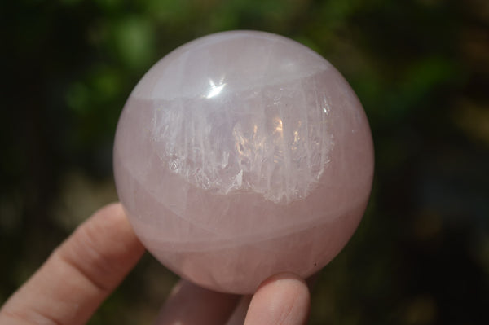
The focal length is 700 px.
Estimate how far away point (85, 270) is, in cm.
22.9
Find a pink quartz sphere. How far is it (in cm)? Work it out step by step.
Location: (244, 160)
Opposite edges: (116, 175), (371, 146)
Apparent size = sqrt((371 - 116)^2 + (175 - 146)^2) = 257 px
True size ≈ 6.7 cm
Distance = focal length * true size / apparent size = 700 * 6.7 / 257 = 18.2 cm
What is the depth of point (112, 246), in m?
0.228
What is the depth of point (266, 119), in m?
0.178
